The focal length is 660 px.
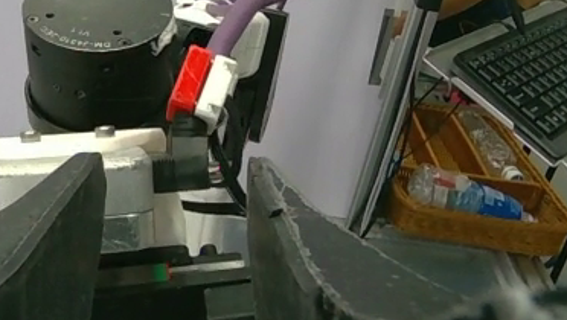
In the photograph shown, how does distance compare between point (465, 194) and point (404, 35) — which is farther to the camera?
point (465, 194)

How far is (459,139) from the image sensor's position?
1308mm

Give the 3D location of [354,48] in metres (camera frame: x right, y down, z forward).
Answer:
(0.100, -0.163, 0.964)

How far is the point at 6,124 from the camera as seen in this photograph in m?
0.973

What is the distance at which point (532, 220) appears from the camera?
3.622 ft

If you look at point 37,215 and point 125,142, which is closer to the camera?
point 37,215

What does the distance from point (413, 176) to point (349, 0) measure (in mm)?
315

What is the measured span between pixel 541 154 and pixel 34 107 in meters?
0.553

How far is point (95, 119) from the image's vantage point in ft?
0.779

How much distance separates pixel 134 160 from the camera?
6.44 inches

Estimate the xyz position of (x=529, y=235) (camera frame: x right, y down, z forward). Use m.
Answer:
(0.375, 0.113, 1.092)

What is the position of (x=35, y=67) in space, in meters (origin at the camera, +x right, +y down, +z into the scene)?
(-0.092, -0.034, 0.233)

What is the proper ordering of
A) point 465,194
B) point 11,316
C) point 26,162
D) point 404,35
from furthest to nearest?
point 465,194, point 404,35, point 26,162, point 11,316

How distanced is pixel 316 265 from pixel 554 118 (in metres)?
0.685

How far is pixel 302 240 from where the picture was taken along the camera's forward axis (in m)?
0.096

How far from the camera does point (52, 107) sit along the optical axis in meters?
0.236

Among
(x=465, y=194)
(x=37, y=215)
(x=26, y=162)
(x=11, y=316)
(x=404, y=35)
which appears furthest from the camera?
(x=465, y=194)

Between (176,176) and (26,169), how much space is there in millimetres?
39

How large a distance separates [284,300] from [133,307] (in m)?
0.122

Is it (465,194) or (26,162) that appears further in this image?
(465,194)

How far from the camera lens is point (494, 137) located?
1320 mm

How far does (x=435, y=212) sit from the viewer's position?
1.058m

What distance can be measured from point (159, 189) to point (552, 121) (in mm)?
620
